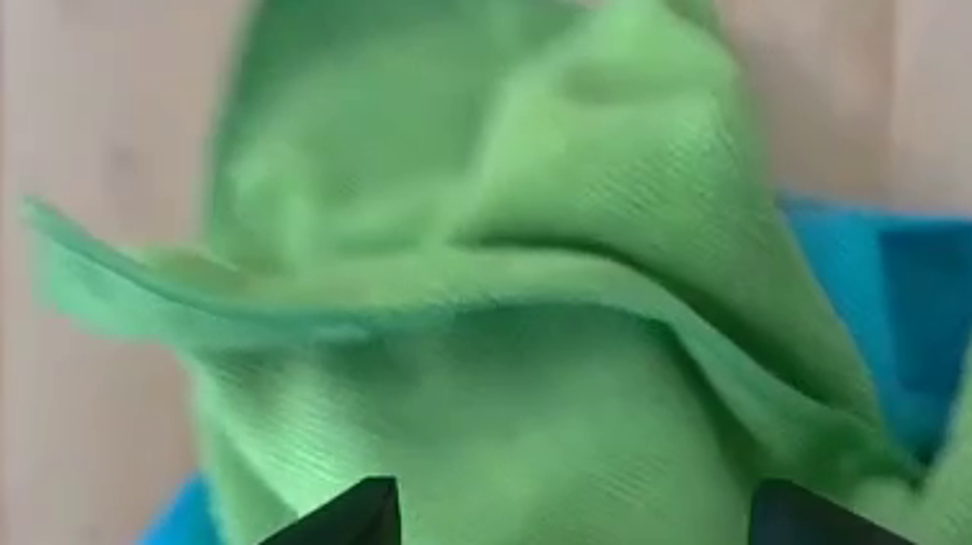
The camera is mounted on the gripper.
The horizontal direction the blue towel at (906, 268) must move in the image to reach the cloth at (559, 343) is left.
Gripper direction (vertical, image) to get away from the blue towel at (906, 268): down.
